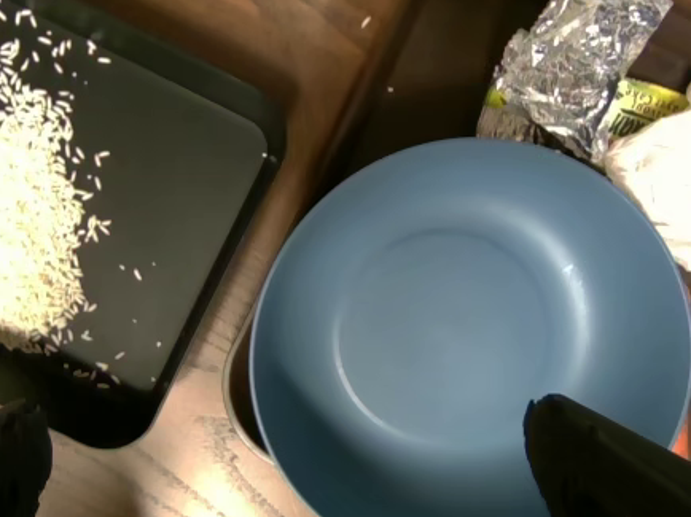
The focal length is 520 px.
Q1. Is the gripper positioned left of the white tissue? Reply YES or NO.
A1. YES.

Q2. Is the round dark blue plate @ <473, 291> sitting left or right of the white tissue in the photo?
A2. Left.

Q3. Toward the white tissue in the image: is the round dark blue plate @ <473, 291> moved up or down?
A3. Up.

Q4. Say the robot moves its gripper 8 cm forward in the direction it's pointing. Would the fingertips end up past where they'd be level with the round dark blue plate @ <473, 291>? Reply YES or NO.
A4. NO.

